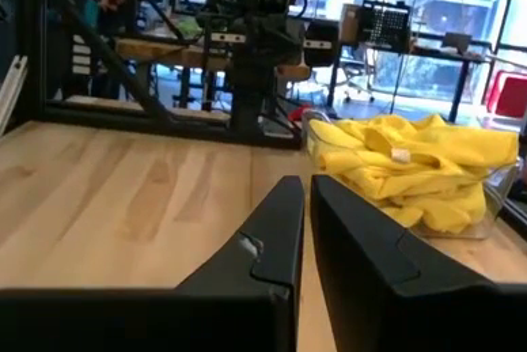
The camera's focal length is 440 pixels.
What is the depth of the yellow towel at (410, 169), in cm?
52.1
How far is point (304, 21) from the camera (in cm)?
61.4
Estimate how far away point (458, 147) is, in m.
0.522
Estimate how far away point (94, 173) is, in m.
0.577
